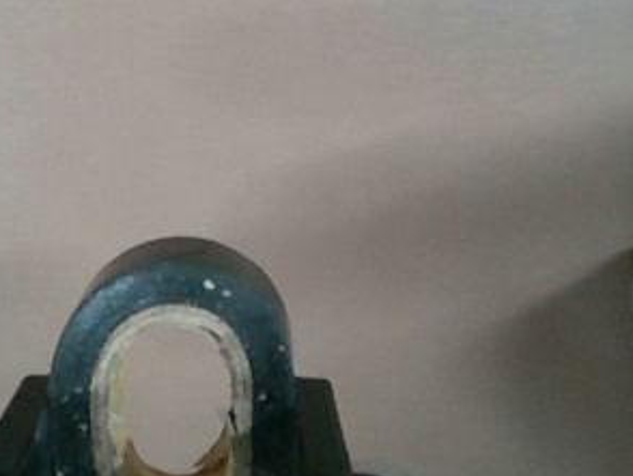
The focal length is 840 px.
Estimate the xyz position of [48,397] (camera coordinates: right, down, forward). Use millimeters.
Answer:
(-47, 28, 147)

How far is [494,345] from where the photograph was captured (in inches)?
11.60

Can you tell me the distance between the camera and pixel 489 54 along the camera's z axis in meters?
0.276

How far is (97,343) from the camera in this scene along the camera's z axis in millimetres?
141

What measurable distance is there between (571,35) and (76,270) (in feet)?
0.588

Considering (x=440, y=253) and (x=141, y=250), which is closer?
(x=141, y=250)

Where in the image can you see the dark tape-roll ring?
[179,276]

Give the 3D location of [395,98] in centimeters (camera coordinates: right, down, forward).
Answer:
(2.5, -4.6, 27.3)

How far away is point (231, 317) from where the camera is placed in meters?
0.142

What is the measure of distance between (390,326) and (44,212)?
4.72 inches

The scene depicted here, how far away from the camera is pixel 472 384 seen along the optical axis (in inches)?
11.65

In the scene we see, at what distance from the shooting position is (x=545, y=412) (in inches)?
11.92

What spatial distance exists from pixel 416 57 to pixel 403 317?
0.086m

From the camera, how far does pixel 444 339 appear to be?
0.291 metres

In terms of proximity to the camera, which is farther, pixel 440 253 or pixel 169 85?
pixel 440 253

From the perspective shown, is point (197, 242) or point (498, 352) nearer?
point (197, 242)

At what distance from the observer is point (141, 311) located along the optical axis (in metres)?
0.140

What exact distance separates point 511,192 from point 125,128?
129 mm
